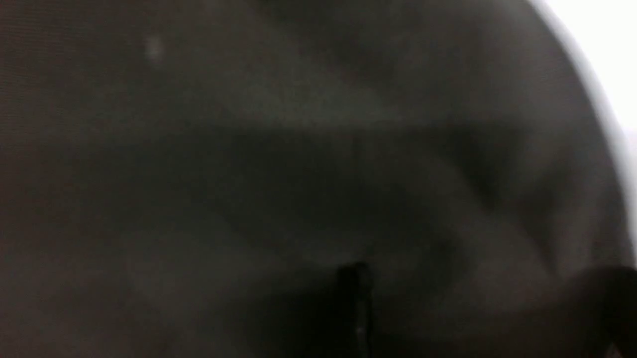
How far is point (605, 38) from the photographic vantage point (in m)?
0.11

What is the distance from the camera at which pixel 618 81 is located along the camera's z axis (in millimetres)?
112

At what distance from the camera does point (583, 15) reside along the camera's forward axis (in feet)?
0.36

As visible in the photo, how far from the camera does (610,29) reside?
0.359 feet

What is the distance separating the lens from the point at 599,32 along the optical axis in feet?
0.36
